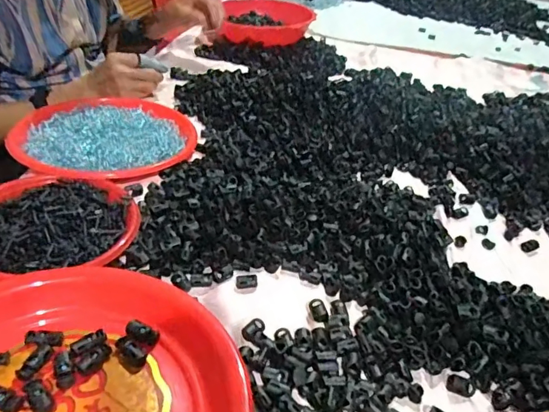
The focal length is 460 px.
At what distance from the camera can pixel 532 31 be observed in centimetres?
125.1

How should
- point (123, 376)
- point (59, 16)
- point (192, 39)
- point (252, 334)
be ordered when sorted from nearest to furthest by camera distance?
1. point (123, 376)
2. point (252, 334)
3. point (59, 16)
4. point (192, 39)

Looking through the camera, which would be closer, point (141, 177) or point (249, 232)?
point (249, 232)

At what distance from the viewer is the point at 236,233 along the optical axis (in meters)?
0.457

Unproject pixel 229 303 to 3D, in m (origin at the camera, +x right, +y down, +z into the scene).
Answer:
(-0.041, 0.088, 0.417)

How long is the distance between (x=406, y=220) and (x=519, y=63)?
798mm

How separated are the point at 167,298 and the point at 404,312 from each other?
0.208 m

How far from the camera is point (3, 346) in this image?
34.7 cm

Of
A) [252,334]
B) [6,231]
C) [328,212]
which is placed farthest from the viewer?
[328,212]

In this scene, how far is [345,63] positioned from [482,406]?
2.421 feet

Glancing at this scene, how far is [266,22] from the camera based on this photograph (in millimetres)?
972

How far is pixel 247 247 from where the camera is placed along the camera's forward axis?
0.455m

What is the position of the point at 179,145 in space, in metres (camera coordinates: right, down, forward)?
(-0.123, -0.078, 0.594)

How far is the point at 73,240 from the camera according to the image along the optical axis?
436 millimetres

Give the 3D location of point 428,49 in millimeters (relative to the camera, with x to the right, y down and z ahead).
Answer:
(367, -373, 1097)

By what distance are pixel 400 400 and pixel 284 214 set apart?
8.29 inches

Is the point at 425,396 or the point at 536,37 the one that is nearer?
the point at 425,396

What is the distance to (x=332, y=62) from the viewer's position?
92.5 centimetres

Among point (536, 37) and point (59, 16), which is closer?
point (59, 16)

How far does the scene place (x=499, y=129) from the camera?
67.7 cm

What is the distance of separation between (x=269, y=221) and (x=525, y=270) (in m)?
0.286

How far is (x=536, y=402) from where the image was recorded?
14.41 inches

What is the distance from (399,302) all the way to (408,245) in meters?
0.076
